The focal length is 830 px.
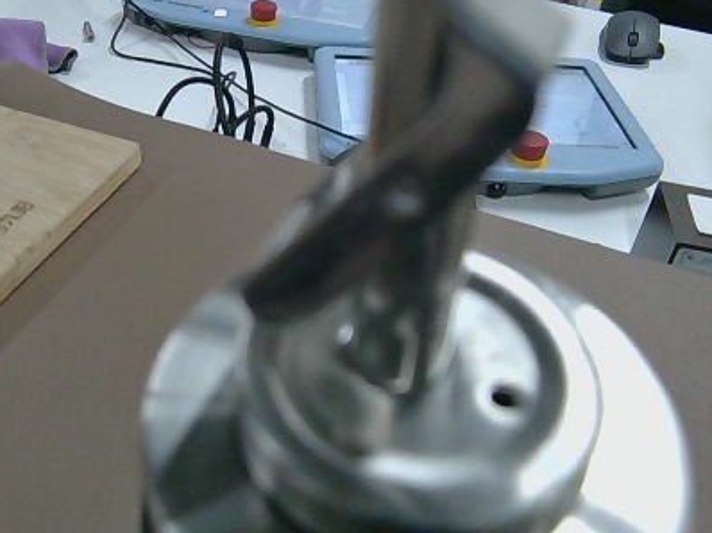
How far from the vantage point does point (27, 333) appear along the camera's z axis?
15.25 inches

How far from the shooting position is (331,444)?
0.140m

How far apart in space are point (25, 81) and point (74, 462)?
326 mm

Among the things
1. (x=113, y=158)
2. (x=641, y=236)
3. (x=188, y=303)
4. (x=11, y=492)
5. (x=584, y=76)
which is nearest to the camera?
(x=11, y=492)

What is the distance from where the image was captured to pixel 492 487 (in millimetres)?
137

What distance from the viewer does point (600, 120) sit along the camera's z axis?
2.580ft

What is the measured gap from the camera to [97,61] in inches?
32.80

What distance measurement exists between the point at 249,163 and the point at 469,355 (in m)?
0.387

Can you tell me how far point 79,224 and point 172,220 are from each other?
0.052 m

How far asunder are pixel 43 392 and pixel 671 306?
32.6 centimetres

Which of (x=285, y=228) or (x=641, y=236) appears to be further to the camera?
(x=641, y=236)

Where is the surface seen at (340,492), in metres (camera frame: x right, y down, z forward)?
(-0.003, 0.036, 0.136)

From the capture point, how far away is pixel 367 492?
0.444ft

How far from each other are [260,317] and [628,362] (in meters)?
0.083

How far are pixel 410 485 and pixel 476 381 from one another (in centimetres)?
2.6

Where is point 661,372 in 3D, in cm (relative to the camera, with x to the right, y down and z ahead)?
(14.8, 5.1, 42.4)

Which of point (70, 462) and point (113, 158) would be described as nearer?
point (70, 462)

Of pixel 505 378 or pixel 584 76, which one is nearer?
pixel 505 378

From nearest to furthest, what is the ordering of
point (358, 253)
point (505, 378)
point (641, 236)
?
point (358, 253) < point (505, 378) < point (641, 236)

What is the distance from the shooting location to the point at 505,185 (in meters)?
0.697

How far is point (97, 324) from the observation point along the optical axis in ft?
1.305

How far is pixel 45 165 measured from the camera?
46.9 centimetres

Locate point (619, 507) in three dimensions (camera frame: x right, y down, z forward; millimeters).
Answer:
(46, 42, 152)
